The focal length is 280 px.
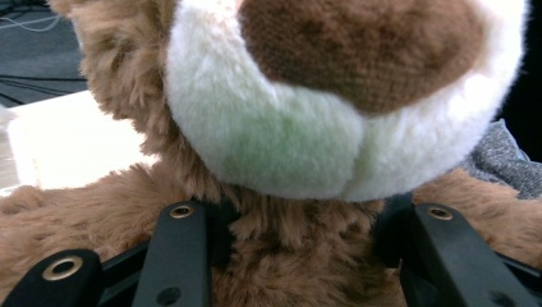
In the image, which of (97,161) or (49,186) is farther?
(97,161)

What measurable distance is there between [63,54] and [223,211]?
5.854ft

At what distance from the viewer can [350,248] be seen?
75mm

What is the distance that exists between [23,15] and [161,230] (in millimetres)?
2202

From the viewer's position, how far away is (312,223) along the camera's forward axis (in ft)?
0.240

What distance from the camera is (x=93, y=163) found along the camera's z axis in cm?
29.8

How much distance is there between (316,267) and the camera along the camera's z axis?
7.4 cm

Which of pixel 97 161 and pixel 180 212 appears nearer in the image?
pixel 180 212

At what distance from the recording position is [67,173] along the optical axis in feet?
0.936

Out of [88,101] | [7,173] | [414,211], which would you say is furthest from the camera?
[88,101]

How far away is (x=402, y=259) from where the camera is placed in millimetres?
76

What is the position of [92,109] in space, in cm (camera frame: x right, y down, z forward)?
(-22.6, -5.6, 34.9)

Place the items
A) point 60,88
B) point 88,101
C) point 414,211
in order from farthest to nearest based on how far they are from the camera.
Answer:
point 60,88 > point 88,101 > point 414,211

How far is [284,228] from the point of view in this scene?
0.238 feet

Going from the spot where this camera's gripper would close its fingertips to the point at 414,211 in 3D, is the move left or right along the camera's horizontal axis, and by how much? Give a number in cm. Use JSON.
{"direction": "right", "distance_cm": 2.8}

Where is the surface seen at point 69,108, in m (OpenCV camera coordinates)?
(-0.252, -0.057, 0.344)

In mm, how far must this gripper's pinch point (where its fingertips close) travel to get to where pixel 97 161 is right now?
272

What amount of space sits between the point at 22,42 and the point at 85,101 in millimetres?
1576

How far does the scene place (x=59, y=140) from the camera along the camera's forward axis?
1.021 ft

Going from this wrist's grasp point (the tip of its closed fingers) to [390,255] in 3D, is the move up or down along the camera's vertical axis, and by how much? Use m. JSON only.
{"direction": "down", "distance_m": 0.021}

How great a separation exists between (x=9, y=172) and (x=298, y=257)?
0.332m

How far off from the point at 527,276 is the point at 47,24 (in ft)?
6.983

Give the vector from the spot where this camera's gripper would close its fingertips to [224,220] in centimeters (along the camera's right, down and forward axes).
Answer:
(-2.2, 1.1, -3.9)

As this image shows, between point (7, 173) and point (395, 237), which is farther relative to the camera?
point (7, 173)

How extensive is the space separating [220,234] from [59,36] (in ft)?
6.377

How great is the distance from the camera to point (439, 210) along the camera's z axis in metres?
0.072

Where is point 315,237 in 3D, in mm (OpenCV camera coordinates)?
(12, 22, 73)
